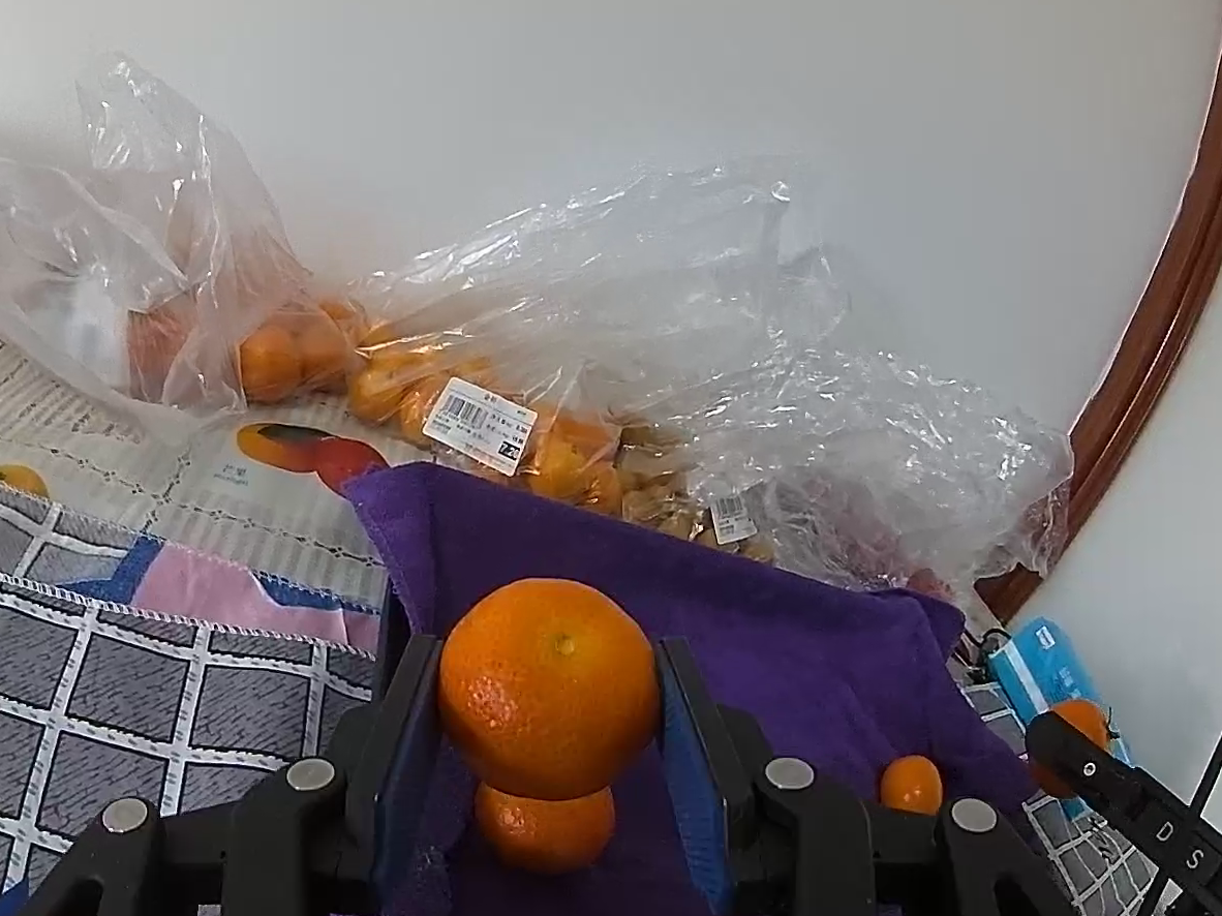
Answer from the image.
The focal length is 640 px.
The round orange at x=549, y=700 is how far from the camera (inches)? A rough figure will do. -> Roughly 4 in.
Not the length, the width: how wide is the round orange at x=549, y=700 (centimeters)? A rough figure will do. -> Roughly 4 cm.
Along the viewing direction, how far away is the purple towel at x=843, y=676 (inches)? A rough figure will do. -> Roughly 13 in.
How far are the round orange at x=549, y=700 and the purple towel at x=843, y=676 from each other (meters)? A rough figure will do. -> Roughly 0.29 m.
